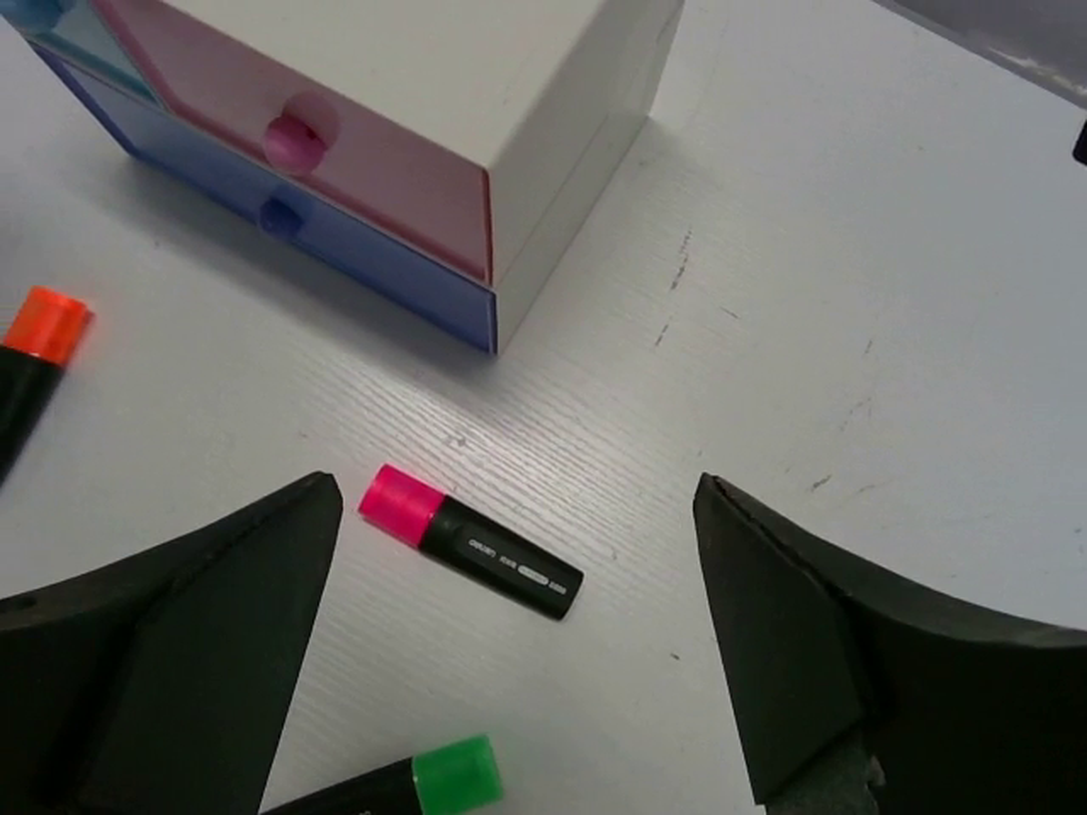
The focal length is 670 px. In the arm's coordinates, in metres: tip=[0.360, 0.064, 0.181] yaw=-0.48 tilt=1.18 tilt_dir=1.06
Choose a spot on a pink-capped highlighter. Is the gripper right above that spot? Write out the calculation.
Pink-capped highlighter: pixel (420, 517)
Going straight down, the gripper lands at: (508, 552)
Offset right in the image ≈ -0.039 m
Offset up in the image ≈ 0.015 m
Image right, in the arm's axes = (cos(yaw), sin(yaw)) = (cos(-0.48), sin(-0.48)) = (0.887, -0.462)
Image up, in the arm's axes = (-sin(yaw), cos(yaw)) = (0.462, 0.887)
Move = offset right × image right + offset up × image up = -0.039 × (0.887, -0.462) + 0.015 × (0.462, 0.887) = (-0.028, 0.031) m
Goal = tip + move = (0.360, 0.064) + (-0.028, 0.031) = (0.332, 0.095) m
Length of the move = √((-0.028)² + 0.031²) = 0.042 m
Lined up (within 0.02 m)? 0.042 ≥ 0.02, so no
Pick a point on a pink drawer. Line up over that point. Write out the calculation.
Pink drawer: pixel (376, 168)
Going straight down, the gripper lands at: (508, 552)
Offset right in the image ≈ -0.046 m
Offset up in the image ≈ 0.110 m
Image right, in the arm's axes = (cos(yaw), sin(yaw)) = (cos(-0.48), sin(-0.48)) = (0.887, -0.462)
Image up, in the arm's axes = (-sin(yaw), cos(yaw)) = (0.462, 0.887)
Move = offset right × image right + offset up × image up = -0.046 × (0.887, -0.462) + 0.110 × (0.462, 0.887) = (0.010, 0.119) m
Goal = tip + move = (0.360, 0.064) + (0.010, 0.119) = (0.370, 0.183) m
Length of the move = √(0.010² + 0.119²) = 0.119 m
Lined up before moving (within 0.02 m)? 0.119 ≥ 0.02, so no
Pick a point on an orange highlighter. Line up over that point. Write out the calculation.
Orange highlighter: pixel (46, 330)
Going straight down, the gripper lands at: (508, 552)
Offset right in the image ≈ -0.219 m
Offset up in the image ≈ 0.099 m
Image right, in the arm's axes = (cos(yaw), sin(yaw)) = (cos(-0.48), sin(-0.48)) = (0.887, -0.462)
Image up, in the arm's axes = (-sin(yaw), cos(yaw)) = (0.462, 0.887)
Move = offset right × image right + offset up × image up = -0.219 × (0.887, -0.462) + 0.099 × (0.462, 0.887) = (-0.149, 0.189) m
Goal = tip + move = (0.360, 0.064) + (-0.149, 0.189) = (0.211, 0.253) m
Length of the move = √((-0.149)² + 0.189²) = 0.241 m
Lined up before moving (within 0.02 m)? 0.241 ≥ 0.02, so no
